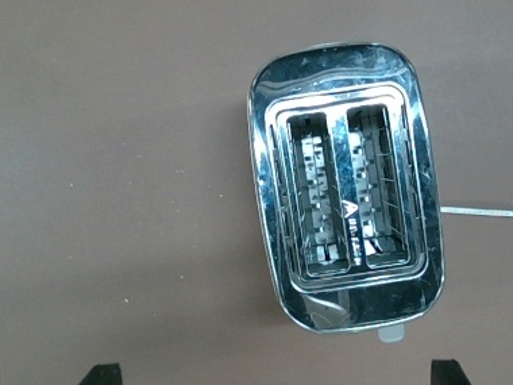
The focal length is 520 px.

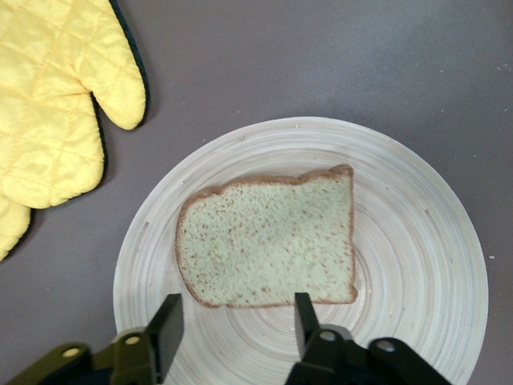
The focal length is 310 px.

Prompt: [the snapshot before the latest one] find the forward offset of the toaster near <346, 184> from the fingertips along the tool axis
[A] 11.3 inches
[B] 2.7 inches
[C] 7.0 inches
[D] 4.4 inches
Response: [A]

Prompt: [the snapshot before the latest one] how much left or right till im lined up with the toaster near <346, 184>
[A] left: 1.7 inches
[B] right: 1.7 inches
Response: [B]

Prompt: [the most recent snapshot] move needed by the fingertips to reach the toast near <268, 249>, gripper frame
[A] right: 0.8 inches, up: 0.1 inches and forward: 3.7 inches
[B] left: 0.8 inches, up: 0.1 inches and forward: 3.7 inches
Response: [A]

